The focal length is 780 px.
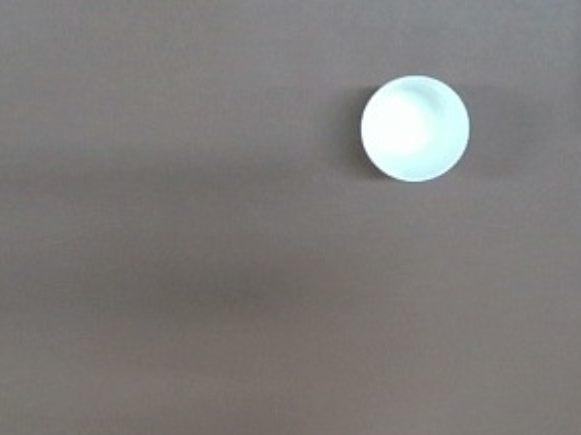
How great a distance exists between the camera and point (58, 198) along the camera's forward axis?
0.674 meters

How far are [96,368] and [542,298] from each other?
15.67 inches

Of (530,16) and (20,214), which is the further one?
(20,214)

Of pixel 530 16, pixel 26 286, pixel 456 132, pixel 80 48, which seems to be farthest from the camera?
pixel 26 286

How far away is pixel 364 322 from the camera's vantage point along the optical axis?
67.2 cm

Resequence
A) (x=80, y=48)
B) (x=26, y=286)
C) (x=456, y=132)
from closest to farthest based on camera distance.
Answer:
(x=456, y=132) < (x=80, y=48) < (x=26, y=286)

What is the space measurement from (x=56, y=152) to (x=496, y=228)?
14.91 inches

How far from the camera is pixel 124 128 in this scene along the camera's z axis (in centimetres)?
65.6

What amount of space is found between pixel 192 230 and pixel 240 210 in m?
0.046

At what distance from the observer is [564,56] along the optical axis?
61.0 cm

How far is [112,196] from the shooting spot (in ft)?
2.196

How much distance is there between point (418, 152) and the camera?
0.597 meters

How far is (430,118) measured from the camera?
23.31 inches

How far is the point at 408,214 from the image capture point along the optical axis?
649 millimetres

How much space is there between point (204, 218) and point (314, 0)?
20.4 cm

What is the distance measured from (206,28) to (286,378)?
310 millimetres

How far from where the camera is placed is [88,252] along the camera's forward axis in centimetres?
68.2

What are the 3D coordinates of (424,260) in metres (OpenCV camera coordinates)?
(0.114, 0.036, 0.655)

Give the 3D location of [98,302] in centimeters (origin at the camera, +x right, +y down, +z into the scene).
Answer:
(-17.0, 7.5, 69.1)

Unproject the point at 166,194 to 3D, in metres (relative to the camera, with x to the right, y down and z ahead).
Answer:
(-0.105, -0.020, 0.664)

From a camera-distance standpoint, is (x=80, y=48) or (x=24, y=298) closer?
(x=80, y=48)

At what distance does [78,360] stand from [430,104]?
387 mm

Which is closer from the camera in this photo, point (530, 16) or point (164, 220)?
point (530, 16)
